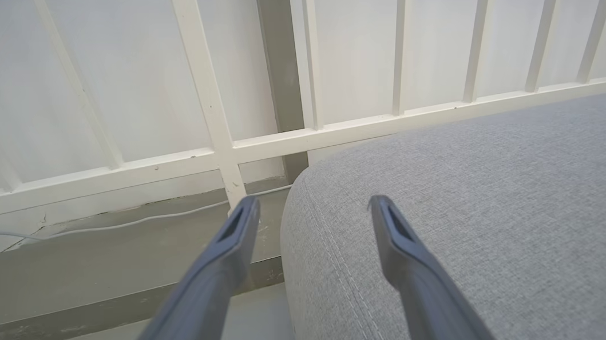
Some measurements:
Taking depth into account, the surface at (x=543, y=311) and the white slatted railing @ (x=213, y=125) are 532mm apart.
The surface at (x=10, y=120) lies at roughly 667mm from the camera.
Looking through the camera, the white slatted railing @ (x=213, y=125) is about 545mm away.
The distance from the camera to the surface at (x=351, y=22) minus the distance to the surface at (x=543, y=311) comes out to 643mm.
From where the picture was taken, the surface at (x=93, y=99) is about 491mm away.
